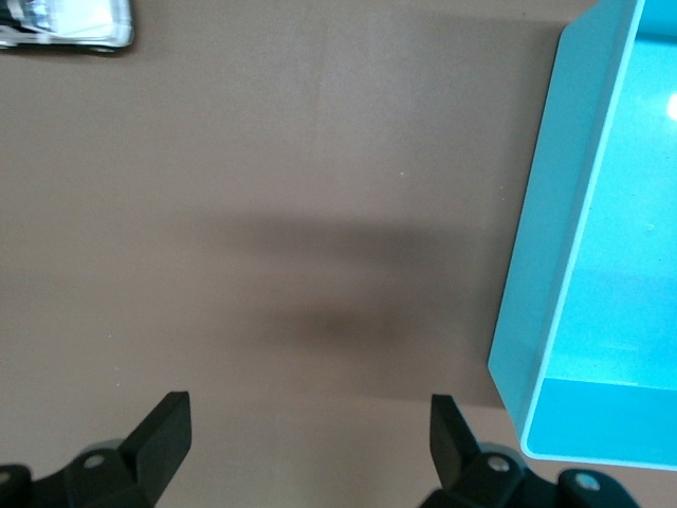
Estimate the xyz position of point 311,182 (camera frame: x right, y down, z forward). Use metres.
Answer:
(-0.024, -0.061, 0.340)

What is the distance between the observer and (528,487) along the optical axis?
100 mm

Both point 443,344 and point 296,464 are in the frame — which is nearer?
point 443,344

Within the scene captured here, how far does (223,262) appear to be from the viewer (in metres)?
0.36

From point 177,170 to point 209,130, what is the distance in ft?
0.14

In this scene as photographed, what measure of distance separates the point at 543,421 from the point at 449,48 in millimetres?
303

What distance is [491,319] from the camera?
0.37m

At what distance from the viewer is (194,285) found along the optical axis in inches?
14.29

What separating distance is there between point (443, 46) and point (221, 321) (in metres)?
0.30

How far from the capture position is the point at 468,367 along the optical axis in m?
0.38

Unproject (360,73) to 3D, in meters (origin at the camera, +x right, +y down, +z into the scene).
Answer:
(0.015, -0.142, 0.318)

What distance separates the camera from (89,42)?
304 mm

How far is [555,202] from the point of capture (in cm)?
28.4

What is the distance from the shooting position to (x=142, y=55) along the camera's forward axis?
315 mm

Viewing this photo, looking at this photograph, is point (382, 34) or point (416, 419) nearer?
point (382, 34)

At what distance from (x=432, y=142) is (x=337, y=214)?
97 millimetres

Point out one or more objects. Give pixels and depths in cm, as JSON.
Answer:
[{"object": "bin wall", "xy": [551, 212], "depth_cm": 28.8}]

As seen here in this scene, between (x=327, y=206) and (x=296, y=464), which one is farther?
(x=296, y=464)
